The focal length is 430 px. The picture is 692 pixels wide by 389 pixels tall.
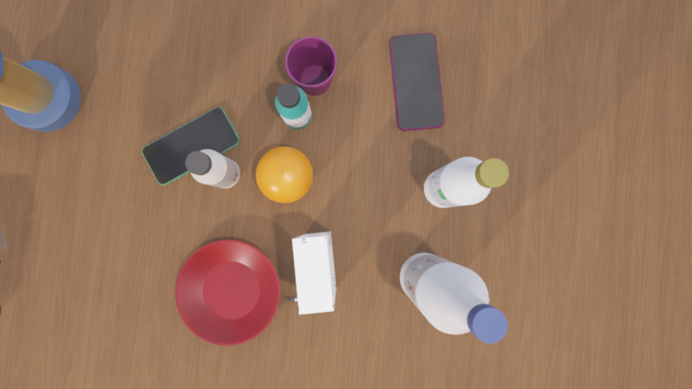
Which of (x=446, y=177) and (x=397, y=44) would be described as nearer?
(x=446, y=177)

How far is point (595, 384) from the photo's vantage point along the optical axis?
0.657m

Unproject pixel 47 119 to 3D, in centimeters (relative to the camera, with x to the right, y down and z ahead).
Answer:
(-44.6, -11.3, 64.2)

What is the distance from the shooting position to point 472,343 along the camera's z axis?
2.165 feet

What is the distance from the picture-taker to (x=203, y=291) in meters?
0.659

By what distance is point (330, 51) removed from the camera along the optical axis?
61.0 centimetres

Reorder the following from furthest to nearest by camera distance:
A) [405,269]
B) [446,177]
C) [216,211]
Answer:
[216,211]
[405,269]
[446,177]

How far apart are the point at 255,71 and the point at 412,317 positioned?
1.505 ft

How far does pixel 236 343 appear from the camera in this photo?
635mm

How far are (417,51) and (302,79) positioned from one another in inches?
7.35

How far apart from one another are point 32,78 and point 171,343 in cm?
43.2

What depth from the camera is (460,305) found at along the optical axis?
41.0cm

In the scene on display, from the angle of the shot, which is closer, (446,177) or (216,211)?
(446,177)

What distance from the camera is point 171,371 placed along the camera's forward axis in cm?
65.6

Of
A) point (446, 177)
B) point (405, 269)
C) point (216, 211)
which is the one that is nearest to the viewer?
point (446, 177)

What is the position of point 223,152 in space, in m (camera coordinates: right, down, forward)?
(-0.190, -0.065, 0.668)

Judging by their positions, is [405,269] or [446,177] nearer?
[446,177]

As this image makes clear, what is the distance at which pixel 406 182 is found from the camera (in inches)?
26.52

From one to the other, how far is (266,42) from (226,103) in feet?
0.381

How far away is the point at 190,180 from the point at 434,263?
1.298 feet

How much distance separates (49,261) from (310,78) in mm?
495

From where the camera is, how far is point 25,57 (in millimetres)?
683

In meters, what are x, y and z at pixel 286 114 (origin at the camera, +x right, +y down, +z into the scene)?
(-0.083, -0.111, 0.595)
